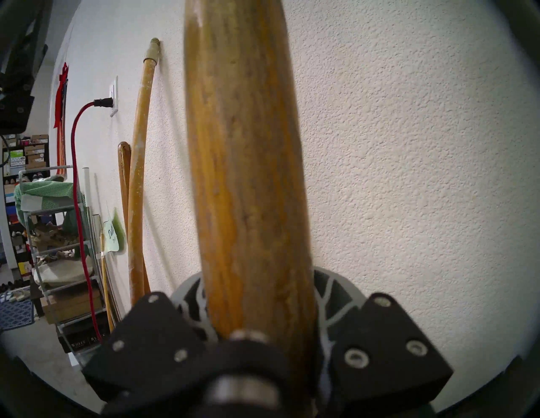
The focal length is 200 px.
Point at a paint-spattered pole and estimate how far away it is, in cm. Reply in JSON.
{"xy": [240, 100], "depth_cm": 6.0}
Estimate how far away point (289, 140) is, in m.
0.065
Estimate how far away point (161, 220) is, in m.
0.475
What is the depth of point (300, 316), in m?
0.068
